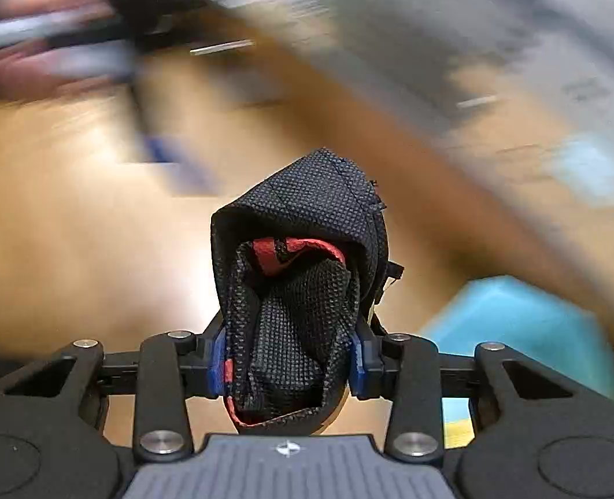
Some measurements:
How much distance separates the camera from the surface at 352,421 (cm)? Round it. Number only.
45

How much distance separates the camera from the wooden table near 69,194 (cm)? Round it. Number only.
58

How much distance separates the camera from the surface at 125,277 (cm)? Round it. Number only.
51

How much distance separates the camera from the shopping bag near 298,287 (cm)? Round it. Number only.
11

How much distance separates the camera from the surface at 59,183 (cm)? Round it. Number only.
59

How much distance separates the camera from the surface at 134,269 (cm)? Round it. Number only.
52

